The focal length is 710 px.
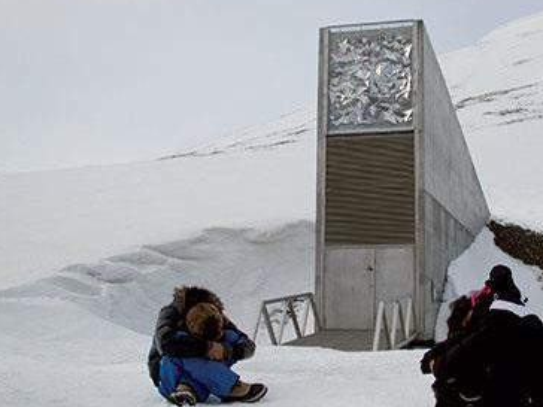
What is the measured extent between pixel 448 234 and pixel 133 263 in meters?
6.56

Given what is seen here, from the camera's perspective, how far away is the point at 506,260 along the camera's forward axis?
56.5ft

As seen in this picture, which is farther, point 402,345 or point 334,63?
point 334,63

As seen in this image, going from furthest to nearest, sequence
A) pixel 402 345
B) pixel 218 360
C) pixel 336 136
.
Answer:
1. pixel 336 136
2. pixel 402 345
3. pixel 218 360

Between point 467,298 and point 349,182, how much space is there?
8.27 metres

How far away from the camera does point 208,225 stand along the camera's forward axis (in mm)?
17278

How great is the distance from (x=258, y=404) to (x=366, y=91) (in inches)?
344

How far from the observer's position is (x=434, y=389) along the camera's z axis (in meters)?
4.28

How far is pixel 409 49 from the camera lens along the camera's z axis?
507 inches

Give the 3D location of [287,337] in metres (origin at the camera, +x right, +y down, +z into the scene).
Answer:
(0.34, 2.86, 15.17)

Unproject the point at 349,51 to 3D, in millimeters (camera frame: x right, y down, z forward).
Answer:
(1469, -2861, 13217)

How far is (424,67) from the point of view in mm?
12692

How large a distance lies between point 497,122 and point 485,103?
696 centimetres

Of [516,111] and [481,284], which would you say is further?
[516,111]

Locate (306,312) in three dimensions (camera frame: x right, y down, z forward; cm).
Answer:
(65, 202, 1312)

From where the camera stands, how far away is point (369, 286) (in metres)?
12.4

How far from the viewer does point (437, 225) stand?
13315mm

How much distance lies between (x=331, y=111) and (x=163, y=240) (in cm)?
535

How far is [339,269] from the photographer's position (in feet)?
41.3

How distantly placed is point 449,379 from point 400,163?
8.44 m

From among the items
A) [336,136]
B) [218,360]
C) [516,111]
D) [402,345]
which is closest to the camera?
[218,360]

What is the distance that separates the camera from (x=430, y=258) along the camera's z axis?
12.5m

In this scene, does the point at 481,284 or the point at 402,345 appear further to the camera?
the point at 481,284
